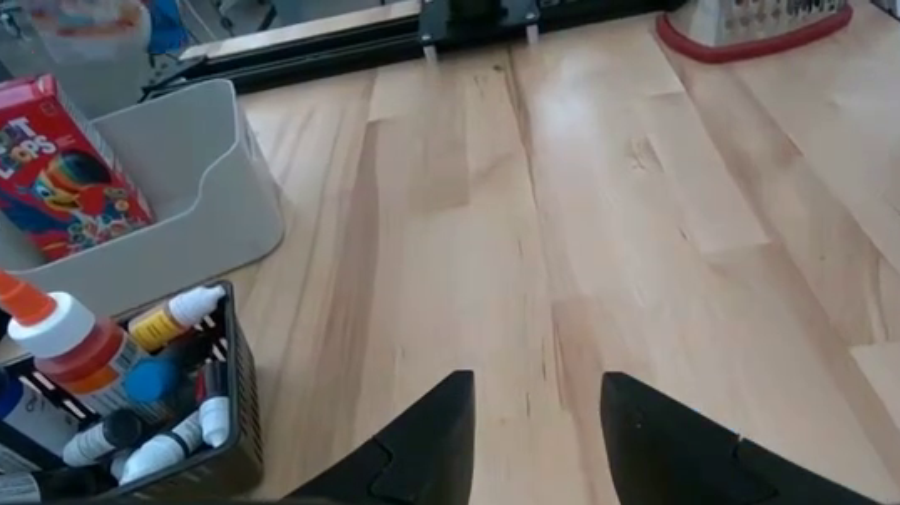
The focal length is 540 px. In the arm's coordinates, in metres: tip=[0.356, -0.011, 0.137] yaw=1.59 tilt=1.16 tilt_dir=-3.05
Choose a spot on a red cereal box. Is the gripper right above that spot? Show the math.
Red cereal box: pixel (44, 166)
Where the gripper would land: below the image
Offset right in the image ≈ -0.322 m
Offset up in the image ≈ 0.257 m
Image right, in the arm's axes = (cos(yaw), sin(yaw)) = (cos(1.59), sin(1.59)) = (-0.019, 1.000)
Image up, in the arm's axes = (-sin(yaw), cos(yaw)) = (-1.000, -0.019)
Move = offset right × image right + offset up × image up = -0.322 × (-0.019, 1.000) + 0.257 × (-1.000, -0.019) = (-0.251, -0.327) m
New position = tip + move = (0.356, -0.011) + (-0.251, -0.327) = (0.105, -0.338) m
Distance to move = √((-0.251)² + (-0.327)²) = 0.412 m
Lined up (within 0.02 m)? 0.412 ≥ 0.02, so no
